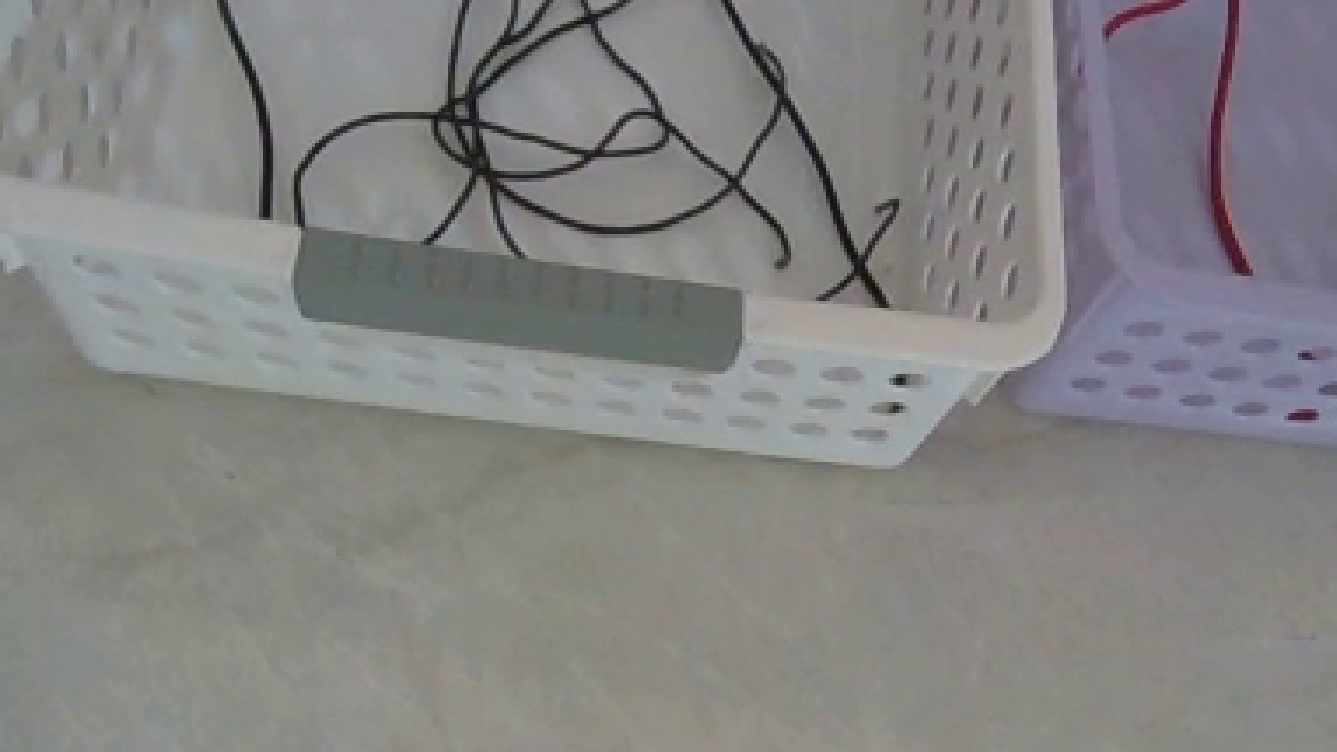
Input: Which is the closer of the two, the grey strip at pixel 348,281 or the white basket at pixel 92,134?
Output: Weighing the grey strip at pixel 348,281 against the white basket at pixel 92,134 for camera distance, the nearer is the grey strip.
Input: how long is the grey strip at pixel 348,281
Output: The estimate for the length of the grey strip at pixel 348,281 is 79 mm.
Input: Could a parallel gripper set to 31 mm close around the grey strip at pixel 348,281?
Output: yes
